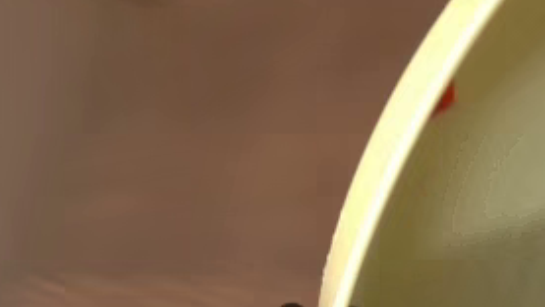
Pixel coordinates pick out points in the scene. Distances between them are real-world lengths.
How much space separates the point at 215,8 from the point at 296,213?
298mm

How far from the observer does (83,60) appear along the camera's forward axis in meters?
0.818

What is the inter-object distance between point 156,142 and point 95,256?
0.117 m

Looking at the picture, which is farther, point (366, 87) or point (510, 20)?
point (366, 87)

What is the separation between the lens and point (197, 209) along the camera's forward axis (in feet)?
1.729

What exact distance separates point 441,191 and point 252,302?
1.169 feet

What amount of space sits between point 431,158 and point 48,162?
728 millimetres

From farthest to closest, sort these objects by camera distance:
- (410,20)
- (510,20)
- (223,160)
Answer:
(223,160), (410,20), (510,20)

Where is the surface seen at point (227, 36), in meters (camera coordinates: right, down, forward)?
(-0.043, -0.114, 0.621)

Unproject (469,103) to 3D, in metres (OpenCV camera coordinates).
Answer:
(0.029, -0.007, 0.092)

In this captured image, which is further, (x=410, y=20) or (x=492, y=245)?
(x=410, y=20)

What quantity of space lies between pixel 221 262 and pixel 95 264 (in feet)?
0.551

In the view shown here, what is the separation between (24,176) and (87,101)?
0.110 meters

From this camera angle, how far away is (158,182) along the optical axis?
1.919 feet

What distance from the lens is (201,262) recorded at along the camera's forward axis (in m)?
0.494

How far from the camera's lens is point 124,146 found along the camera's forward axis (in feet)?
2.155

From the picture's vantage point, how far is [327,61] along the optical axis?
0.497 metres

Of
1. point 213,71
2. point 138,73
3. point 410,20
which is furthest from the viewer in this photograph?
point 138,73

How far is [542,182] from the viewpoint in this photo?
0.335ft

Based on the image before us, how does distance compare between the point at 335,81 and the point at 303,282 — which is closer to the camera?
the point at 303,282

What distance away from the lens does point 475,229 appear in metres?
0.100

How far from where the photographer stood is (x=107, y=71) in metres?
0.773

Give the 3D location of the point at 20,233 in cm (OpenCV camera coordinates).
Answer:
(-27.5, 8.6, 73.0)
